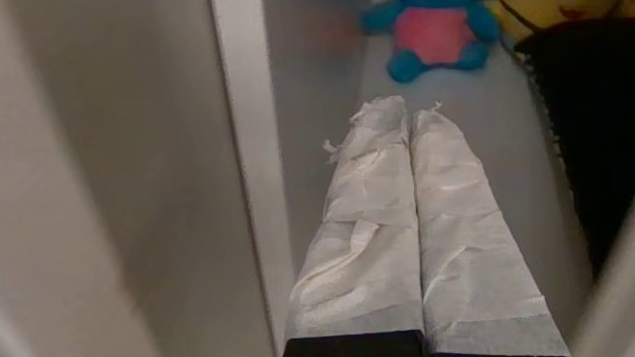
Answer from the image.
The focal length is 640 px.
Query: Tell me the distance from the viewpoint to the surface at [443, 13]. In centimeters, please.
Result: The camera is 65.0 cm from the surface at [443, 13].
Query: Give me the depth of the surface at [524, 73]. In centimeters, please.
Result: The depth is 69.0 cm.
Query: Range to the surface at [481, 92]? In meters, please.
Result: Estimated at 0.676 m.
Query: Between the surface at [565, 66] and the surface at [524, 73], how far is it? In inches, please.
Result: About 4.1 in, straight-line.
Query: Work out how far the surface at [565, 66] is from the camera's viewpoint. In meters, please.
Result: Estimated at 0.587 m.
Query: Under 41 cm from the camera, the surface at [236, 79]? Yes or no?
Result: Yes
